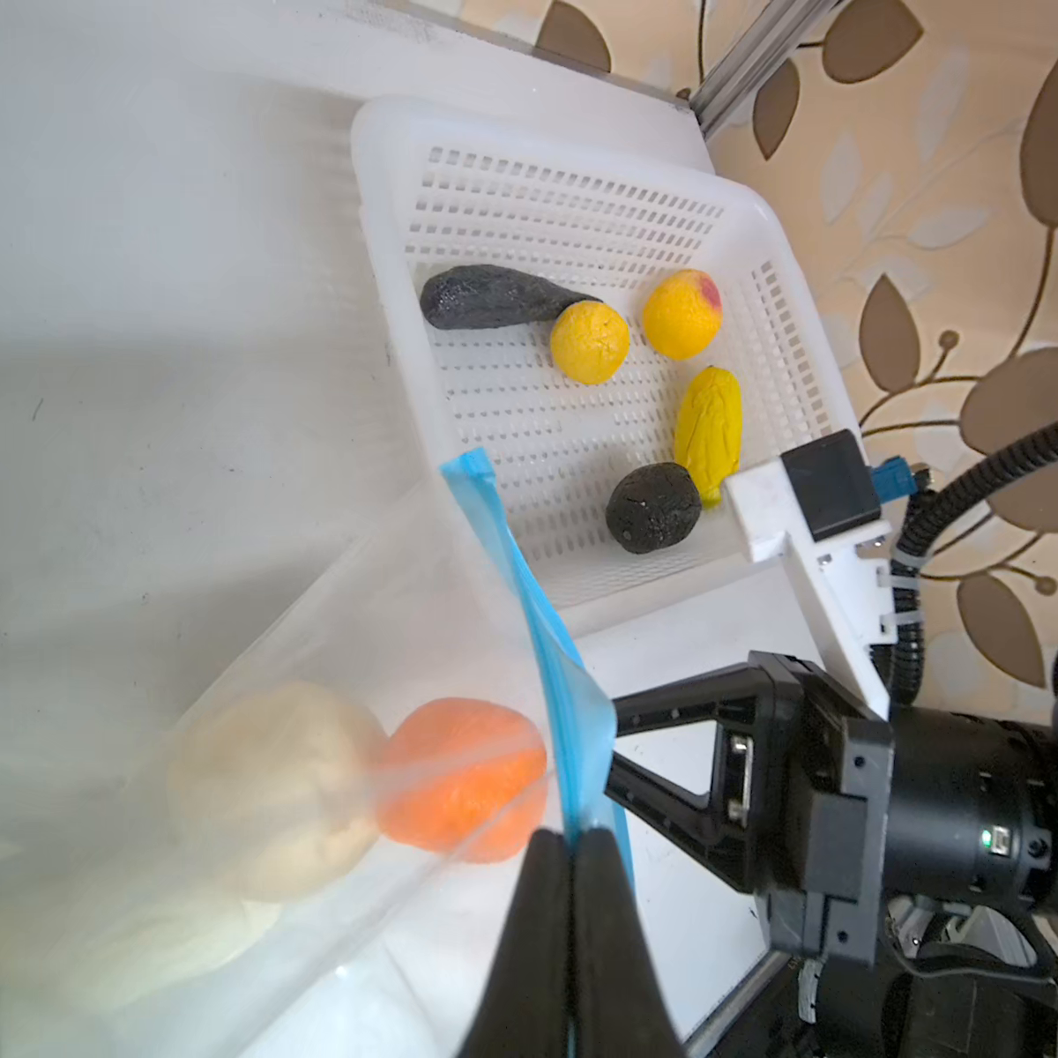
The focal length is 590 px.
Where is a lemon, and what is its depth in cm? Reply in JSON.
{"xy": [589, 332], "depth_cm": 40.2}
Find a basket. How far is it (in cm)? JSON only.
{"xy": [478, 192], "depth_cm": 35.0}
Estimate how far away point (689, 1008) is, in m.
0.365
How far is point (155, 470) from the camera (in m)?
0.284
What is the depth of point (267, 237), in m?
0.347
